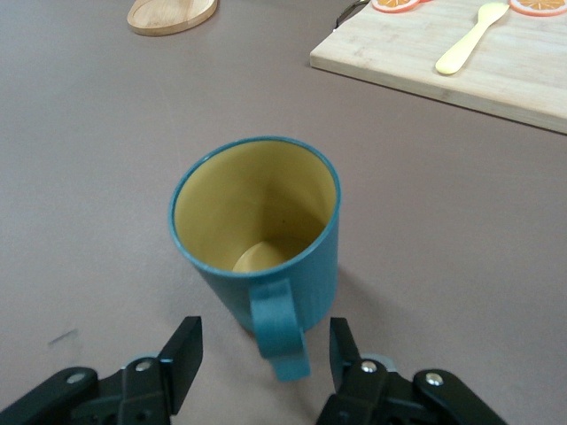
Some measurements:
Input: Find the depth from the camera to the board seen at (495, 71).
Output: About 32.3 centimeters
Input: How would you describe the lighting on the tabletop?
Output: Soft and fairly even
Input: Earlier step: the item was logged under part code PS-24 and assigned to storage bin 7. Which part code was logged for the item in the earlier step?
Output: The part code logged in the earlier step was PS-24.
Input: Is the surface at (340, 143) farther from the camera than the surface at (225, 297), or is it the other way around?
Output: The surface at (340, 143)
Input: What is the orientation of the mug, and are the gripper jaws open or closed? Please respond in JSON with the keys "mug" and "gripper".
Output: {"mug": "upright", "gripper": "open"}
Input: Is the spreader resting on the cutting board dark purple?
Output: No, the utensil resting on the cutting board is pale yellow.
